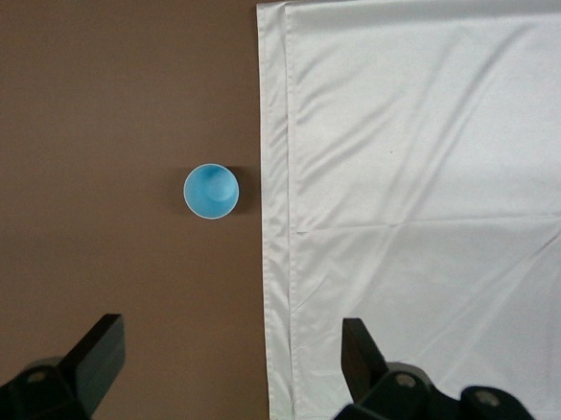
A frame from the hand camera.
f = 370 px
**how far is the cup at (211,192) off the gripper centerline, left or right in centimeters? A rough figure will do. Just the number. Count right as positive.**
-6

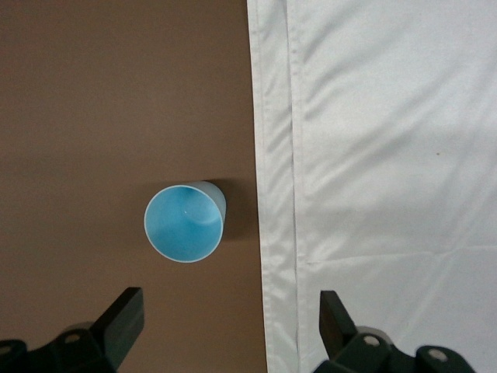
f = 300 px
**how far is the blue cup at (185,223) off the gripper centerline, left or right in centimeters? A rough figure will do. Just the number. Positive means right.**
-7

